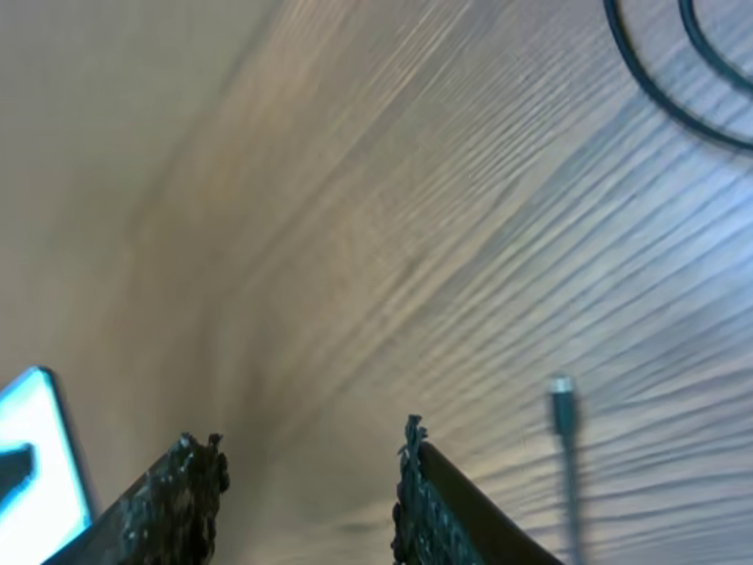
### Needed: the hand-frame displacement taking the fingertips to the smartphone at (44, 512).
0.127 metres to the left, 0.127 metres down and 0.098 metres forward.

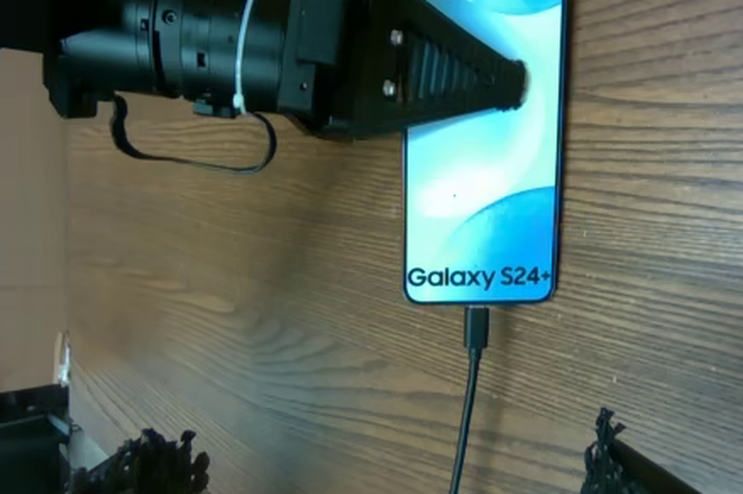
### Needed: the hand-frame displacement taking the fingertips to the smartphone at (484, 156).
0.045 metres to the right, 0.007 metres up and 0.199 metres forward.

